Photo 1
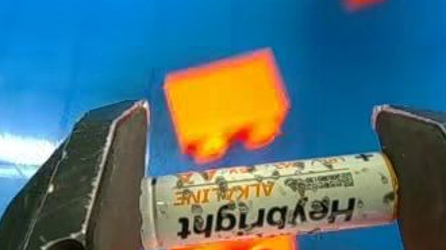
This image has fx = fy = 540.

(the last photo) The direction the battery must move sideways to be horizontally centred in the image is left.
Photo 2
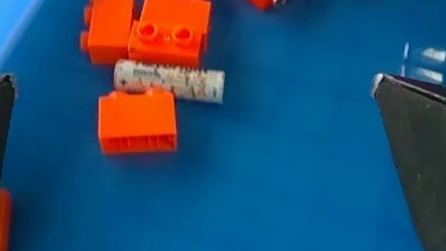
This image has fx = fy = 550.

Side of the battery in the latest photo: left.
